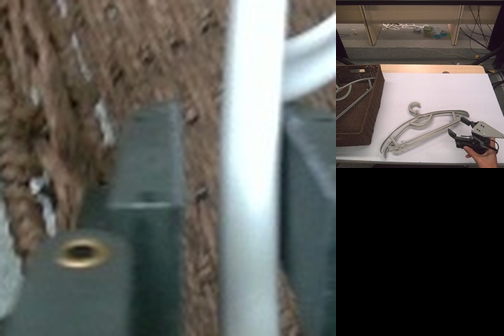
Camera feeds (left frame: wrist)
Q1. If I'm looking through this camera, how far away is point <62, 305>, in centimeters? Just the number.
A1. 6.2

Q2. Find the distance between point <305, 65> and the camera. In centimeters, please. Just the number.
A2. 11.6

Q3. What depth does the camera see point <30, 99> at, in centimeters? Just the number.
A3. 16.3

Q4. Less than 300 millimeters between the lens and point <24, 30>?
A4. Yes.

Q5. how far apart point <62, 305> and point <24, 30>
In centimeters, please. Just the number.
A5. 12.3

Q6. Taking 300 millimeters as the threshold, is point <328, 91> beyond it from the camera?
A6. No.

